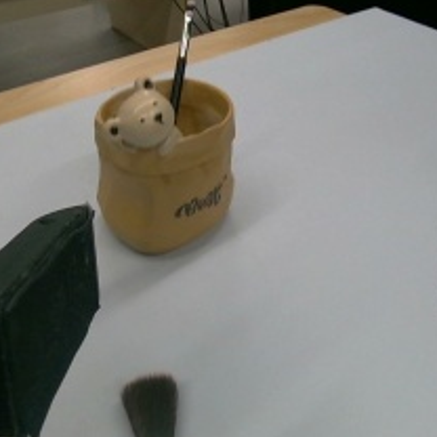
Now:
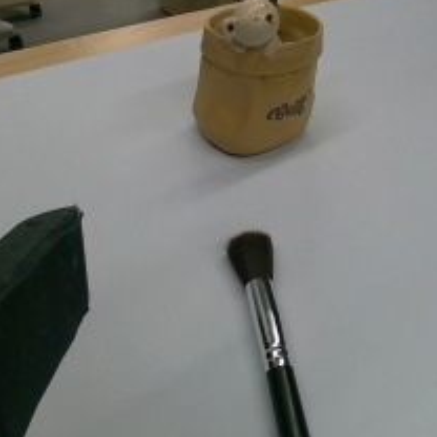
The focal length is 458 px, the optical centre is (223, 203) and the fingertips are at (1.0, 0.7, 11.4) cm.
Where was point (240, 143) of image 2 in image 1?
[150, 243]
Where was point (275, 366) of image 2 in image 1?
out of view
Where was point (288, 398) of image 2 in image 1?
out of view
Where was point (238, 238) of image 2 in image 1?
[132, 385]
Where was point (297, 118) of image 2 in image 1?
[213, 209]
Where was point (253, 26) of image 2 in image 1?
[140, 128]
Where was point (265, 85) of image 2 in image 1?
[168, 183]
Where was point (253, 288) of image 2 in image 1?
out of view
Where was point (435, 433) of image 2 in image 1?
out of view
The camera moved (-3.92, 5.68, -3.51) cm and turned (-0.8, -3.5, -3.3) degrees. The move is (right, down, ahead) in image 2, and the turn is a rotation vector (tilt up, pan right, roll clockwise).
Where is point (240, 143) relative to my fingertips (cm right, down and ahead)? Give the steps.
Same point in image 1: (150, 243)
Lens distortion: small
Corrected for the turn = (150, 243) rotated by (0.8, 3.5, 3.3) degrees = (177, 233)
Shift in y = 233 - 143 = 90 px
Pixels from centre = 233 - 203 = 30 px
Depth = (focal length × move down - pixels from centre × move ahead) / shift = (458 × 5.68 - 30 × (-3.51)) / 90 = (2601.44 - (-105.3)) / 90 = 2706.74 / 90 = 30.1 cm
Right of the camera = (x - centre x) × depth / focal length = (240 - 223) × 30.1 / 458 = 1.1 cm
Down from the camera = (y - centre y) × depth / focal length = (143 - 203) × 30.1 / 458 = -3.9 cm
Offset = (right, down, depth) - fingertips = (1.1, -3.9, 30.1) - (1.0, 0.7, 11.4) = (0.1, -4.6, 18.7) cm
If I closed now, would that point be between the fingertips? no
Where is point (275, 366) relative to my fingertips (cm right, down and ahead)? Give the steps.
Same point in image 1: out of view, so can't triangulate
Estimated depth ≈ 19.2 cm
Right of the camera = (x - centre x) × depth / focal length = (275 - 223) × 19.2 / 458 = 2.2 cm
Down from the camera = (y - centre y) × depth / focal length = (366 - 203) × 19.2 / 458 = 6.8 cm
Offset = (right, down, depth) - fingertips = (2.2, 6.8, 19.2) - (1.0, 0.7, 11.4) = (1.2, 6.1, 7.8) cm
If I closed now, would that point be between the fingertips? no
